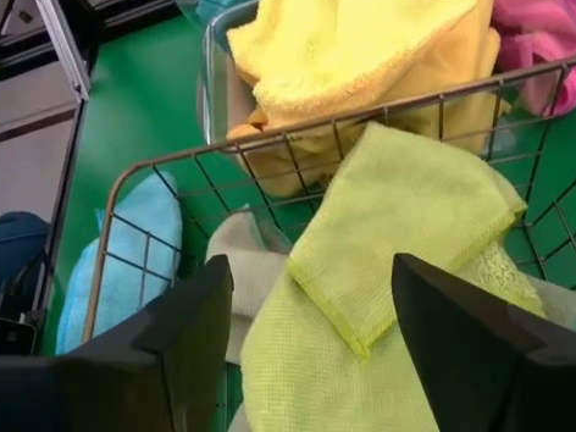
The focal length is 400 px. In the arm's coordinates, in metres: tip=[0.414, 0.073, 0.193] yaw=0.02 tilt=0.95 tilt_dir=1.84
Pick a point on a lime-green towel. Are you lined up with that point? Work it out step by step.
Lime-green towel: pixel (397, 201)
Spot straight below the gripper: (358, 348)
Error right in the picture ≈ 0.028 m
Error up in the picture ≈ 0.070 m
Picture right, in the arm's axes = (cos(yaw), sin(yaw)) = (cos(0.02), sin(0.02)) = (1.000, 0.020)
Picture up, in the arm's axes = (-sin(yaw), cos(yaw)) = (-0.020, 1.000)
Move = error right · picture right + error up · picture up = 0.028 · (1.000, 0.020) + 0.070 · (-0.020, 1.000) = (0.027, 0.071) m
Target = tip + move = (0.414, 0.073) + (0.027, 0.071) = (0.441, 0.144) m
Distance to move = √(0.027² + 0.071²) = 0.076 m
Lined up (within 0.02 m)? 0.076 ≥ 0.02, so no
